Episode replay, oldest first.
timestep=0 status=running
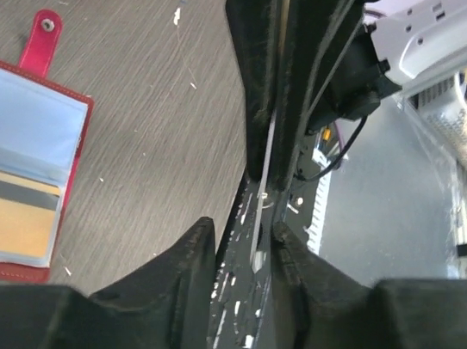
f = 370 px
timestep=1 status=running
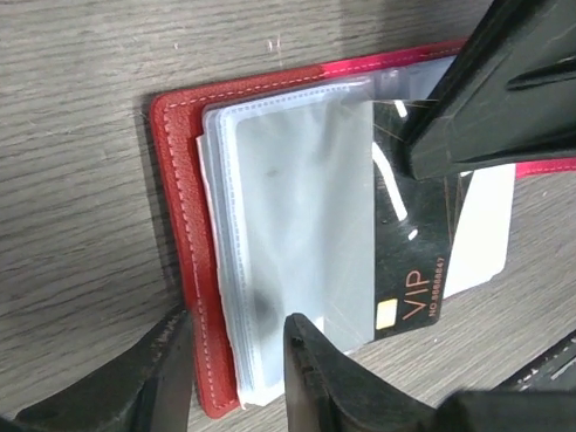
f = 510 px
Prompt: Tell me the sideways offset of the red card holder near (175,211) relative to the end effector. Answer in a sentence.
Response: The left/right gap between the gripper fingers and the red card holder near (175,211) measures 0.6 inches to the left.

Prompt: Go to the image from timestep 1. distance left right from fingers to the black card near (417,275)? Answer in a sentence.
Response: Seen from the wrist camera, the black card near (417,275) is offset from the fingertips by 2.5 inches to the right.

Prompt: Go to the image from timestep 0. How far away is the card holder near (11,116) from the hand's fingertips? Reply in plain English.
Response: Straight-line range from the fingertips to the card holder near (11,116): 8.6 inches.

